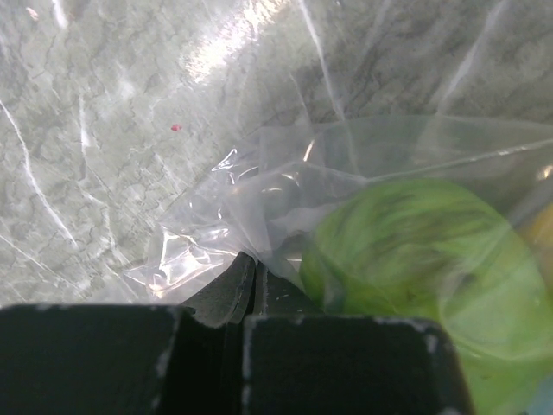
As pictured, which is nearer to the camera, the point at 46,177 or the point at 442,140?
the point at 442,140

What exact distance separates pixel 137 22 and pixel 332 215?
0.320ft

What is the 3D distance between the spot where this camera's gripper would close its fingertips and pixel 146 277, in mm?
69

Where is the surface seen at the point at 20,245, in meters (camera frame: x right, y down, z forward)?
(-0.137, 0.019, 0.179)

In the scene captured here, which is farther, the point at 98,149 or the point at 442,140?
the point at 98,149

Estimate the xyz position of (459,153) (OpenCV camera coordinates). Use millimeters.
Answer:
(63, -19, 116)

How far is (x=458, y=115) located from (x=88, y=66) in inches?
5.01

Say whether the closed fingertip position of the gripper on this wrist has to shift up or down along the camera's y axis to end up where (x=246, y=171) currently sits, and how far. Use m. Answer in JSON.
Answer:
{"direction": "up", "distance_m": 0.033}

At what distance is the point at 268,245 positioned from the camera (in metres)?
0.14

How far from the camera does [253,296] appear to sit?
0.09 metres

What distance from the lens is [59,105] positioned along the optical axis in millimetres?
129

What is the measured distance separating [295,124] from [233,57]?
0.03 metres

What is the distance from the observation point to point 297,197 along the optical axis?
135 mm

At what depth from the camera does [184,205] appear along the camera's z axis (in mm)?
146

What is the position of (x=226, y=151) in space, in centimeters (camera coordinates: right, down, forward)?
(-1.8, -2.2, 12.9)

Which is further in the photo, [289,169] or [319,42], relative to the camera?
[289,169]

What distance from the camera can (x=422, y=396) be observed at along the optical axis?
29 millimetres

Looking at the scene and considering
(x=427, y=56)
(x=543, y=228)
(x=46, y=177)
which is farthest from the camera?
(x=46, y=177)

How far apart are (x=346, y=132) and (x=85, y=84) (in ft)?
0.32

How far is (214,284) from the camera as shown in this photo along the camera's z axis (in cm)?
9.6

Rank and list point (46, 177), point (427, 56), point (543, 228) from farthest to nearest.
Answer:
point (46, 177), point (543, 228), point (427, 56)

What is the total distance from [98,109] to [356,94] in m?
0.10

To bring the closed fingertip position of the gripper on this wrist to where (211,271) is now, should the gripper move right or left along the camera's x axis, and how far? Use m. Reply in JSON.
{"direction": "left", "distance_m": 0.025}

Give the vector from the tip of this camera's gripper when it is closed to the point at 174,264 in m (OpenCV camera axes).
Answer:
(-0.044, 0.009, 0.018)

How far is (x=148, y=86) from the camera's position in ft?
0.39

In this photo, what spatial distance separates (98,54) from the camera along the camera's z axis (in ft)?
0.38

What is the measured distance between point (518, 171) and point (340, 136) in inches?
2.50
